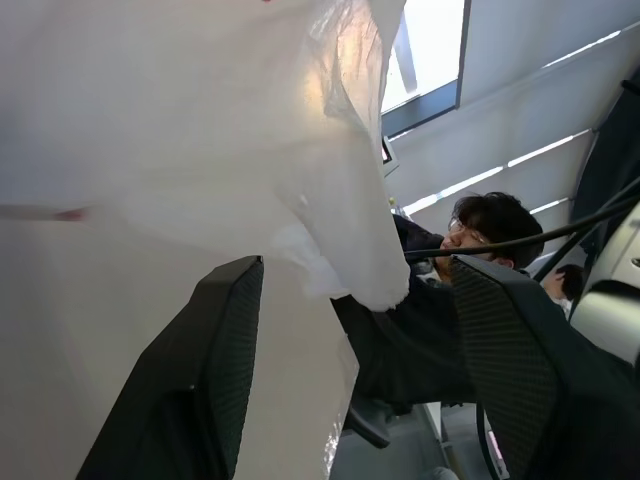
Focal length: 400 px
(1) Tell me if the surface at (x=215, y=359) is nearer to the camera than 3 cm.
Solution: No
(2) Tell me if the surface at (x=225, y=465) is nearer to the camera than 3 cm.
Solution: No
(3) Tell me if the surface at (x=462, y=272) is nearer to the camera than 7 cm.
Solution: No
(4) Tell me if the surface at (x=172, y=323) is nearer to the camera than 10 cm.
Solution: Yes
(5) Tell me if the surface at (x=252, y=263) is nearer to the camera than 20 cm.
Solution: Yes
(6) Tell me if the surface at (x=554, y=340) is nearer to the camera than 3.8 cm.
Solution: No
